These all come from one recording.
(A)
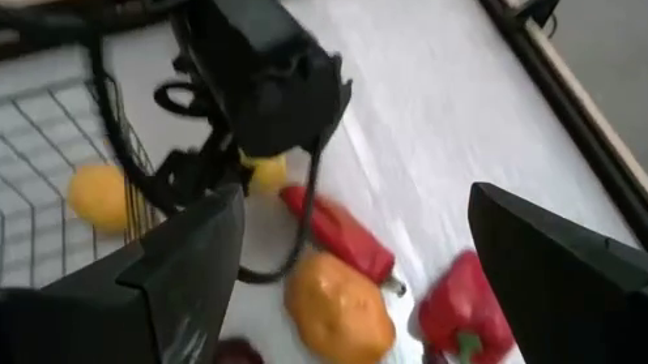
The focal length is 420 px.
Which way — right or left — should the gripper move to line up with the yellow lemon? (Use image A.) Left.
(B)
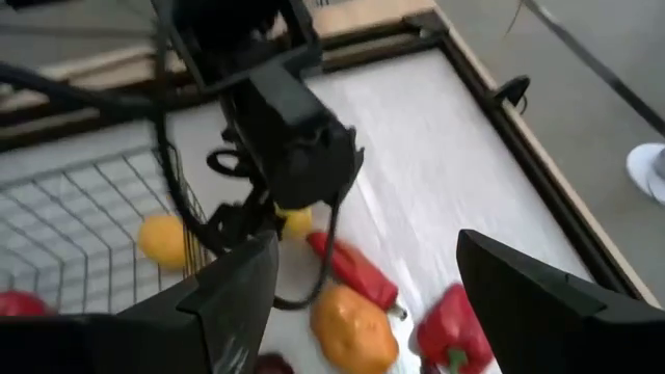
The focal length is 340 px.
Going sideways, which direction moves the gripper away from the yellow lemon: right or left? Right.
